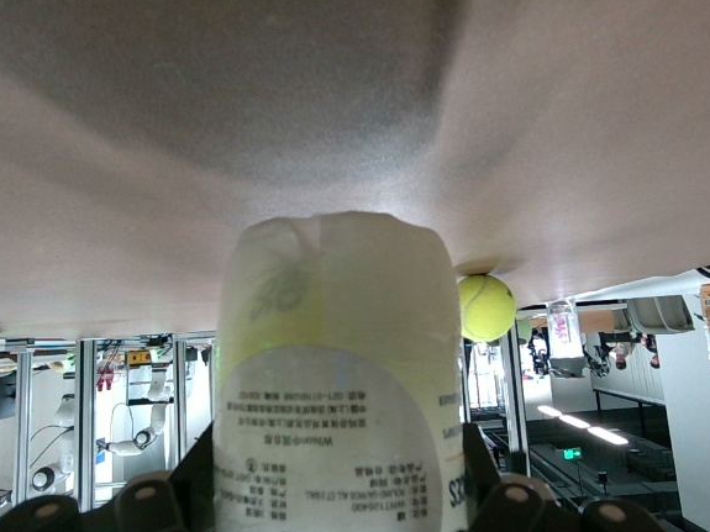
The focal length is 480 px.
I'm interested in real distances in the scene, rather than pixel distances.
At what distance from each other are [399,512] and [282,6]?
0.360 feet

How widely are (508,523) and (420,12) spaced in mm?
103

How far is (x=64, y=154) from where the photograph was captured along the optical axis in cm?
14.3

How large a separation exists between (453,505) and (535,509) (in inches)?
0.89

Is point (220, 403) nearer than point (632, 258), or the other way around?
point (220, 403)

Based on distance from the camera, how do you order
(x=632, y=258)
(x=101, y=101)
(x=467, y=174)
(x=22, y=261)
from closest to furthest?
1. (x=101, y=101)
2. (x=467, y=174)
3. (x=22, y=261)
4. (x=632, y=258)

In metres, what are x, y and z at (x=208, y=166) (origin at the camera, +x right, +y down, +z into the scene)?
(-0.047, -0.032, 0.157)

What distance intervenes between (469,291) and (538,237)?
0.16 metres

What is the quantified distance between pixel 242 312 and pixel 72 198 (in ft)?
0.33

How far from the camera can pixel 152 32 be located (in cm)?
9.1

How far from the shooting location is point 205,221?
0.22 m

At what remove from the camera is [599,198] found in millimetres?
220

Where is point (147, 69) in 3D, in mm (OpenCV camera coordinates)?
(-44, -41, 103)

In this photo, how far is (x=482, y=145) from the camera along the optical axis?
151 mm

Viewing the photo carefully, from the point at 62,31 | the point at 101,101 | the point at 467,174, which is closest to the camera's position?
the point at 62,31

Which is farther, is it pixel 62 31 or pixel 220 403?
pixel 220 403

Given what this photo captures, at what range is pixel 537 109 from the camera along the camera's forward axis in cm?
12.9

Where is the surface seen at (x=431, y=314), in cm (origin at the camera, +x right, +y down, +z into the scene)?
(2.0, 1.3, 12.5)

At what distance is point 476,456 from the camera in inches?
5.03

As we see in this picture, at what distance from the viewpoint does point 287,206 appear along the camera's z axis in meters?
0.20

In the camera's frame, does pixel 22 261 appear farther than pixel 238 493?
Yes

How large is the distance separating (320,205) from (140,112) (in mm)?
96

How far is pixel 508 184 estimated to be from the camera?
19.3cm
